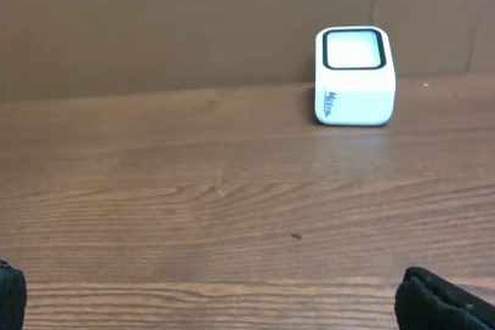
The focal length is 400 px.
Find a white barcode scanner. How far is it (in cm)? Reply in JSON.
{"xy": [354, 61], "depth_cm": 47.7}
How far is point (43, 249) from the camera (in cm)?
35.3
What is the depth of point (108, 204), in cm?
39.8
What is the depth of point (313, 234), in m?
0.333
